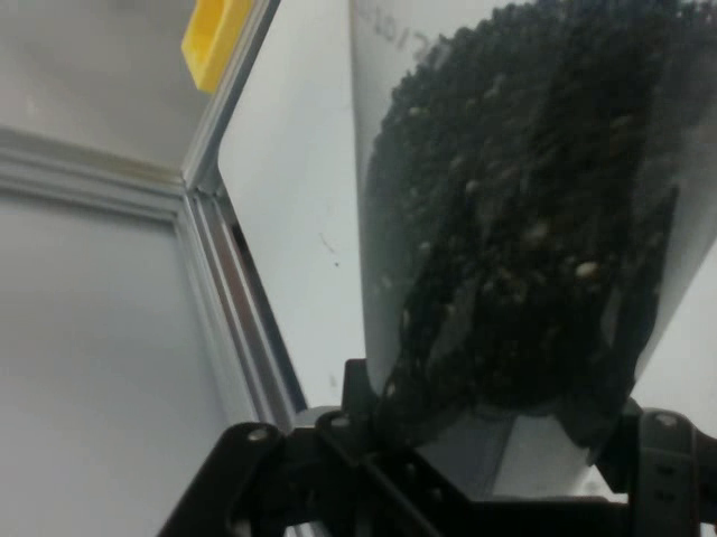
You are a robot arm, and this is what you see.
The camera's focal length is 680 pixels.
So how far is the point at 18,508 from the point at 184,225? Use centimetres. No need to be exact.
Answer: 48
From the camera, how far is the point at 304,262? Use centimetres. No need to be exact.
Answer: 61
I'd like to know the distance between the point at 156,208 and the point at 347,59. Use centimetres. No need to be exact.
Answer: 49
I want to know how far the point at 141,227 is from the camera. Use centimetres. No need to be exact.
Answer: 96
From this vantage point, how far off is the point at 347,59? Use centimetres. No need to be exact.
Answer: 60
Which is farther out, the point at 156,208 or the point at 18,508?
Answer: point at 156,208
